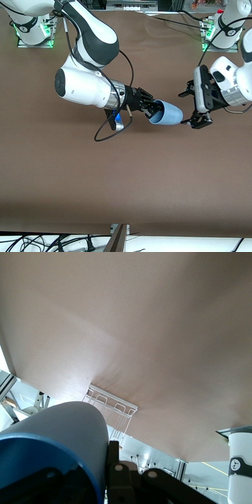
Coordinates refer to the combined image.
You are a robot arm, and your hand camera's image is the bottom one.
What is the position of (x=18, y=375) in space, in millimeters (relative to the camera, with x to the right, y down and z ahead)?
(-596, -13, 1111)

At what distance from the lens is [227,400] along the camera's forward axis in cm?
59.3

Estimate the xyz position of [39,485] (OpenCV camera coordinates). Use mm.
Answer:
(-43, 54, 99)

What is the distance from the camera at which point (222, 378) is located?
0.523 meters

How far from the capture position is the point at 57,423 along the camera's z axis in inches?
4.77

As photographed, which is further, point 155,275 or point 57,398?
point 57,398

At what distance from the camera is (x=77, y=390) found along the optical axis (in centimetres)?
96.4

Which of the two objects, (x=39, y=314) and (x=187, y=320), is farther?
(x=39, y=314)

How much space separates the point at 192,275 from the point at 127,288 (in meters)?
0.128

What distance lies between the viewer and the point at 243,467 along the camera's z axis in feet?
2.121

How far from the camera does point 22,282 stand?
50.0 cm

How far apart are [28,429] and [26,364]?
3.032 feet

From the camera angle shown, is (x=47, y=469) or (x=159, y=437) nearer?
(x=47, y=469)

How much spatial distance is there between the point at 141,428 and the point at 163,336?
0.696 metres

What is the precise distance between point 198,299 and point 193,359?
170 millimetres

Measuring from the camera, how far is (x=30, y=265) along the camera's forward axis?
44.9 centimetres

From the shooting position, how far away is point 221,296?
1.155 ft

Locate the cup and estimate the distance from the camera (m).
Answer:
(52,433), 0.108 m
